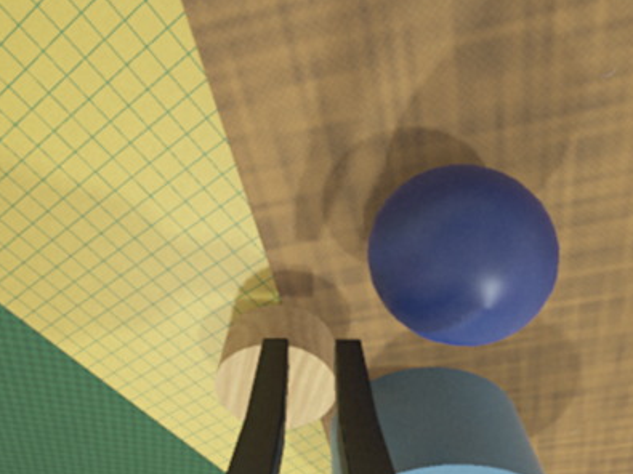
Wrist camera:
Need the left-right offset of the ball wrt the fingertips. (Unit: centimeters) Leave out the unit. Use signs: + is right.
Answer:
3.9
my fingertips and the roll of tape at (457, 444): how far apart (centimeters)? Leave out the unit.
Answer:
7.2
How far to the side of the end effector does the surface at (76, 82) lie (centimeters)? Leave out the unit. Use signs: + is right.
Answer:
-7.9
how far from the cylinder are the gripper tips right now
(Unit: centimeters) Leave out the unit.
Answer:
2.3
If the hand keeps moving straight where it points, how far until the fingertips are level with the surface at (76, 82) (centimeters)? Leave out the unit.
Answer:
4.4
